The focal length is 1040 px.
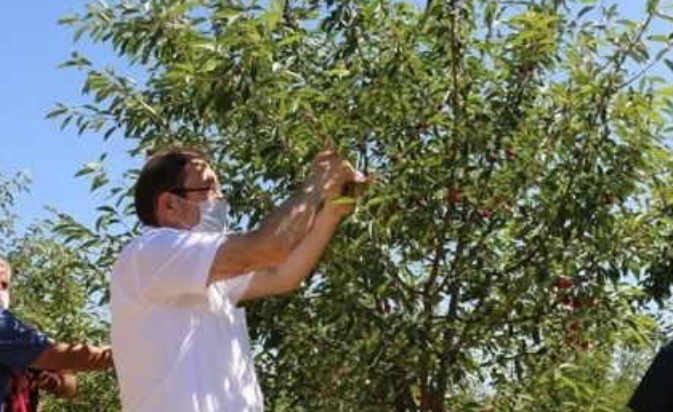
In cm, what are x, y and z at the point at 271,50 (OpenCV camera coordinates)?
(-19, -45, 300)

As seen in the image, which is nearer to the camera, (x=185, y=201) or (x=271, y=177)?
(x=185, y=201)

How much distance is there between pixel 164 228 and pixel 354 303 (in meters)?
0.78

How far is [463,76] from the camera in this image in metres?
3.45

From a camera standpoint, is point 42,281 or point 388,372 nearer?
point 388,372

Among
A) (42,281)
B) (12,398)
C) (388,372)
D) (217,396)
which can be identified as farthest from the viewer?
(42,281)

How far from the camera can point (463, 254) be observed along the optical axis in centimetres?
351

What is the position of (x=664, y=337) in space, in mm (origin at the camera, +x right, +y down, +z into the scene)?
(2442, 979, 7866)

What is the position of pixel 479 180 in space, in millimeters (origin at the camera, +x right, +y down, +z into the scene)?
(467, -84, 3420)

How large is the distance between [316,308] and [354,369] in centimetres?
24

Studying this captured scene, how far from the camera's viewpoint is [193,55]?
3.28m

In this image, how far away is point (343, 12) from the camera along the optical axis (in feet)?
11.6

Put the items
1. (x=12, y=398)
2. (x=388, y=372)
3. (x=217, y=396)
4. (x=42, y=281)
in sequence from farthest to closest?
(x=42, y=281) → (x=12, y=398) → (x=388, y=372) → (x=217, y=396)

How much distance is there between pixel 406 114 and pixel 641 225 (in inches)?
33.8

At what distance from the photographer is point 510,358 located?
11.5 ft

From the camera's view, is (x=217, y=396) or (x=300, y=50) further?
(x=300, y=50)

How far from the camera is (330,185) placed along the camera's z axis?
2766 millimetres

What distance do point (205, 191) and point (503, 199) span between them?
109 centimetres

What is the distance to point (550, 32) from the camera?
3.32 meters

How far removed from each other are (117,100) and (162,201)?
3.42ft

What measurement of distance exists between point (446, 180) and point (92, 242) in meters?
1.34

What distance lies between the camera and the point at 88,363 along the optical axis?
3.53 m

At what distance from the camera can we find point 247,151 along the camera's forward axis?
3.44 meters
